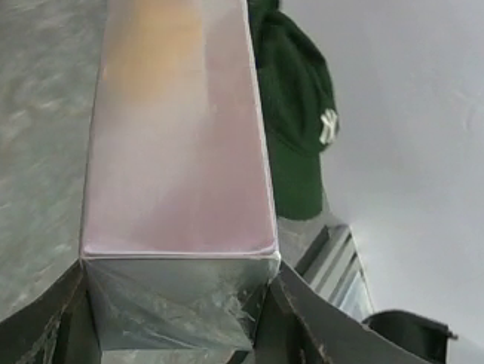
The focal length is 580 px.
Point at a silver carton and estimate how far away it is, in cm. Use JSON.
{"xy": [180, 254], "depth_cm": 11.0}
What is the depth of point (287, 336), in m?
0.092
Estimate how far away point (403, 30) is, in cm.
71.5
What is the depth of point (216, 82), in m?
0.136
